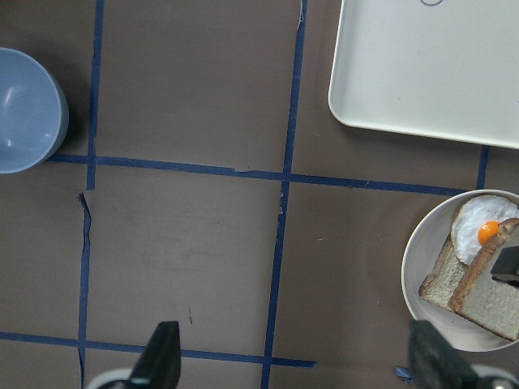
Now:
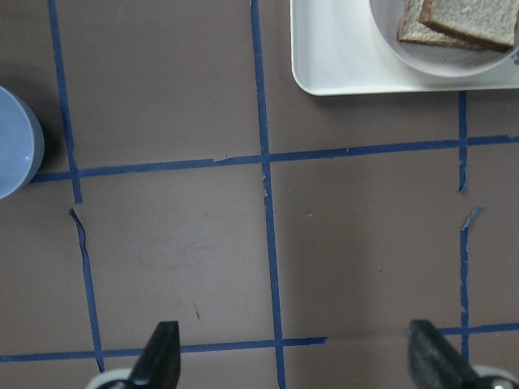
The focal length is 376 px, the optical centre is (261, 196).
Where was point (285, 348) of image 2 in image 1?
[272, 366]
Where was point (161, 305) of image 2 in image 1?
[156, 305]
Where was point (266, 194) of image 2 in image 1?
[281, 212]
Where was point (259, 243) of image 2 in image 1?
[265, 259]
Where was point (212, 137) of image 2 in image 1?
[237, 147]
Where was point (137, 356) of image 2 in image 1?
[122, 353]
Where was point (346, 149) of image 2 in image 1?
[367, 182]
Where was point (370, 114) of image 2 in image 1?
[394, 152]
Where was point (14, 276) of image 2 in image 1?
[10, 252]
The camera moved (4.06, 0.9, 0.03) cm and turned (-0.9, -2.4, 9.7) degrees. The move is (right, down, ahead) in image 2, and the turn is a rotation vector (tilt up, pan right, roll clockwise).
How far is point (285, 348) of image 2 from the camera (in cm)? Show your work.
Match in image 1: (272, 366)
Lens distortion: small
Without the rotation = (272, 366) rotated by (0.9, 2.4, -9.7) degrees = (316, 354)
Shift in x = 316 - 285 = 31 px
Pixels from centre = 316 - 261 = 55 px
Depth = (focal length · move right - pixels from centre · move ahead) / shift = (376 · 4.06 - 55 · 0.03) / 31 = (1526.56 - 1.65) / 31 = 1524.91 / 31 = 49.2 cm
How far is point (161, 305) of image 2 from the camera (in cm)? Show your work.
Match in image 1: (156, 305)
Lens distortion: small
Without the rotation = (156, 305) rotated by (0.9, 2.4, -9.7) degrees = (192, 312)
Shift in x = 192 - 161 = 31 px
Pixels from centre = 192 - 261 = -69 px
Depth = (focal length · move right - pixels from centre · move ahead) / shift = (376 · 4.06 - (-69) · 0.03) / 31 = (1526.56 - (-2.07)) / 31 = 1528.63 / 31 = 49.3 cm
